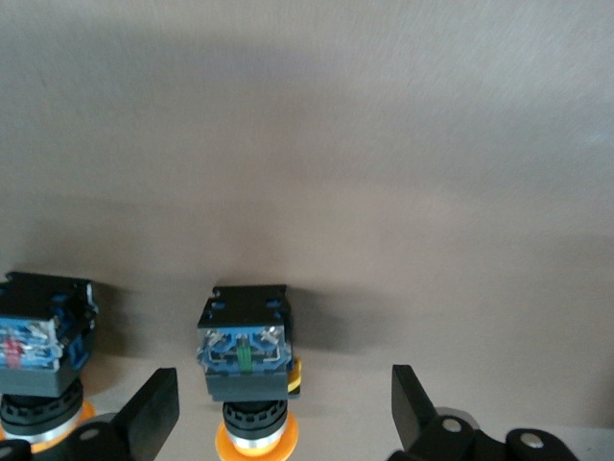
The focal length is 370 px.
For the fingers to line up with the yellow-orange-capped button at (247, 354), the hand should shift 0.014 meters to the left.
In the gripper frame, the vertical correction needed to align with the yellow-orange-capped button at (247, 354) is 0.018 meters up.
